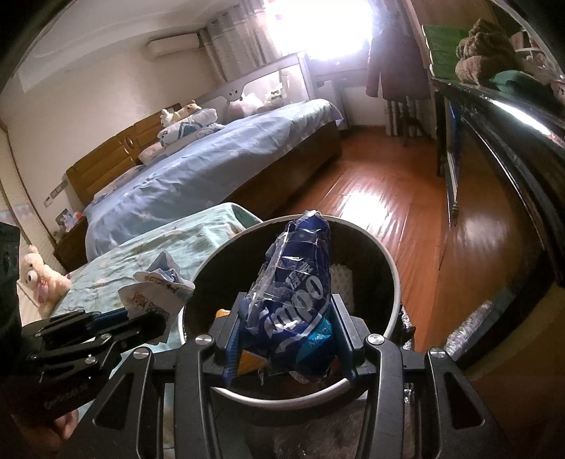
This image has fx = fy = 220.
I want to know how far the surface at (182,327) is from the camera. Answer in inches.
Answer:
6.4 in.
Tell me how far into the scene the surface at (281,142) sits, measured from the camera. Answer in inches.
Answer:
40.9 in.
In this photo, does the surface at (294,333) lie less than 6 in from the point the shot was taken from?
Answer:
Yes.
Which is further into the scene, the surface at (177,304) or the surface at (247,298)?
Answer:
The surface at (177,304).
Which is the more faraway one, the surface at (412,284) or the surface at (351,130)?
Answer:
The surface at (351,130).
